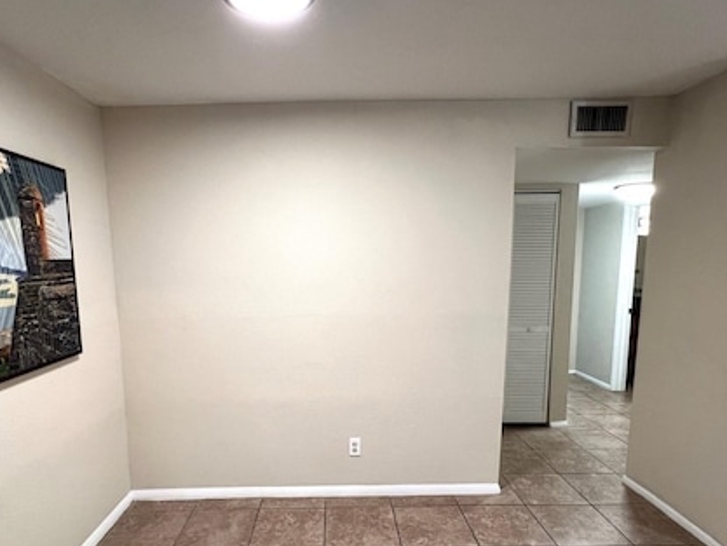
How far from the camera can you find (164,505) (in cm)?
257

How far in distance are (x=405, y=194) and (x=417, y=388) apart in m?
1.22

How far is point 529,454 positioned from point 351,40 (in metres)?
3.19

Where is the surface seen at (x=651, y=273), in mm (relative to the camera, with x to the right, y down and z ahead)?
(1823, 31, 2923)

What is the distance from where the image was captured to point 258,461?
2.69 meters

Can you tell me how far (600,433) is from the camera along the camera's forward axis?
394 cm

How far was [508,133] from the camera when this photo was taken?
9.11ft

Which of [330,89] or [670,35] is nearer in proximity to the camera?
[670,35]

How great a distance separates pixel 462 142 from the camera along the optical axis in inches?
109

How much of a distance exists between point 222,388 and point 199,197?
1.19 meters

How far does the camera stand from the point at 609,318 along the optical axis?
543 centimetres

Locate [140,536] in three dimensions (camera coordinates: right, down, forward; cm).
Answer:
(-130, 153, 224)

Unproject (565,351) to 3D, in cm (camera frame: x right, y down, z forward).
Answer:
(186, 77, 409)

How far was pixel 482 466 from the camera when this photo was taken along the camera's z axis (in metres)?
2.80

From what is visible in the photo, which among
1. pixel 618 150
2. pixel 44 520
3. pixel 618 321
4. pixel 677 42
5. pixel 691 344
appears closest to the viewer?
pixel 44 520

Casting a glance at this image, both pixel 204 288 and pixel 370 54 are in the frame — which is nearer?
pixel 370 54

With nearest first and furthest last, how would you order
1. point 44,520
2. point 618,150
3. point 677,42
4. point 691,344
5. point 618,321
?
point 44,520 < point 677,42 < point 691,344 < point 618,150 < point 618,321

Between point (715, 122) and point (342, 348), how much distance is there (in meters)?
2.32

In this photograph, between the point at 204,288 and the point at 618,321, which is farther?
the point at 618,321

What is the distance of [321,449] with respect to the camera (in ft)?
8.91

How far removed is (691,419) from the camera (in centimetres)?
246

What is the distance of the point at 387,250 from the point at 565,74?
4.13 ft

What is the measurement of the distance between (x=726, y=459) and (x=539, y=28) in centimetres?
226
